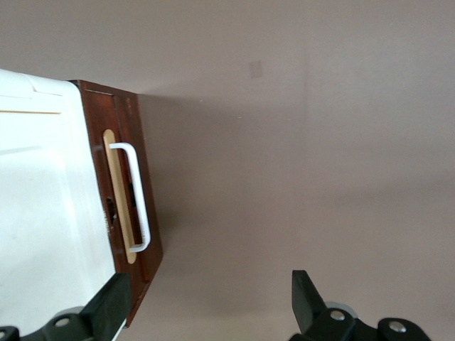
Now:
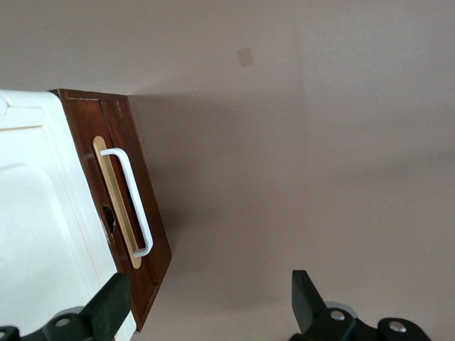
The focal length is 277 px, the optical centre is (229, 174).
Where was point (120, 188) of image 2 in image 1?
[123, 183]
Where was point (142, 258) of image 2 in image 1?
[137, 253]
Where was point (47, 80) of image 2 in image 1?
[59, 70]
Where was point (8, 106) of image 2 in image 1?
[34, 91]
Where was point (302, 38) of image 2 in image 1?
[311, 57]
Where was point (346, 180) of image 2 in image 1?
[340, 197]
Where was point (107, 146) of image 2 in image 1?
[116, 140]
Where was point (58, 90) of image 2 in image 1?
[78, 81]
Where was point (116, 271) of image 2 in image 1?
[113, 265]
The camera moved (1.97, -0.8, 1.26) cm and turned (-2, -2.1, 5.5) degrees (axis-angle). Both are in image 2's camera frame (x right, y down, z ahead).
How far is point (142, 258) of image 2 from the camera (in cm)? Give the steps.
Match in image 1: (137, 253)
Lens distortion: small
Without the rotation = (137, 253) rotated by (2, 2.1, -5.5) degrees = (156, 250)
Disparity in x = 156 - 142 = 14 px
Pixels from centre = 156 - 229 = -73 px
Depth = (focal length × move right - pixels from centre × move ahead) / disparity = (277 × 1.97 - (-73) × 1.26) / 14 = (545.69 - (-91.98)) / 14 = 637.67 / 14 = 45.5 cm
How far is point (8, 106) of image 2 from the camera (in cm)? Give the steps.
Match in image 1: (34, 91)
Lens distortion: small
Without the rotation = (34, 91) rotated by (2, 2.1, -5.5) degrees = (40, 101)
Disparity in x = 40 - 8 = 32 px
Pixels from centre = 40 - 229 = -189 px
Depth = (focal length × move right - pixels from centre × move ahead) / disparity = (277 × 1.97 - (-189) × 1.26) / 32 = (545.69 - (-238.14)) / 32 = 783.83 / 32 = 24.5 cm
